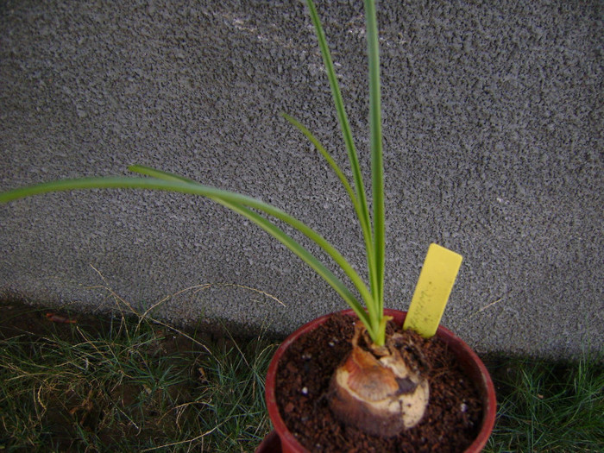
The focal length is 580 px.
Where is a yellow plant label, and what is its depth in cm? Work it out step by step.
Location: (432, 290)
Edges: (418, 333), (447, 248)
Apparent size = sqrt((447 - 418)^2 + (333 - 248)^2) = 90 px
Real size ≈ 6.0 cm
Depth = focal length * real size / apparent size = 580 * 6.0 / 90 = 38.7 cm
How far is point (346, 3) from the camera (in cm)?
49.8
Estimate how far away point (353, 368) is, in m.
0.369
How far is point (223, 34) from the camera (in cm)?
52.4
